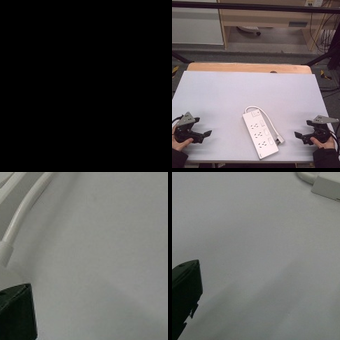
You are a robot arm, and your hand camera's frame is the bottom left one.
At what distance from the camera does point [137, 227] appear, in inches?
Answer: About 6.6 inches from the camera.
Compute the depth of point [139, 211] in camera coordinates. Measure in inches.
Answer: Approximately 7.0 inches.
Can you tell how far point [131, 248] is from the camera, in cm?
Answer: Depth: 15.8 centimeters.
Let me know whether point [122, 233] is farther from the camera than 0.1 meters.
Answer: yep
